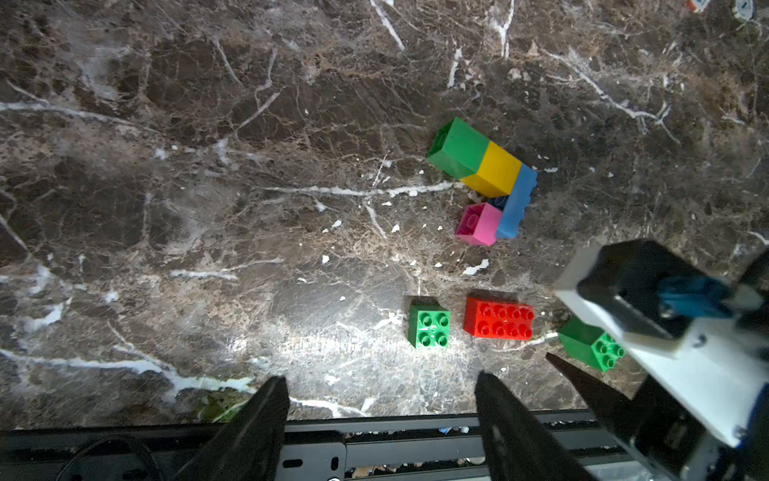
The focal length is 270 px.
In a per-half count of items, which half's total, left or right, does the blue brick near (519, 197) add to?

right

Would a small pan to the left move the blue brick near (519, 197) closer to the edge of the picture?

yes

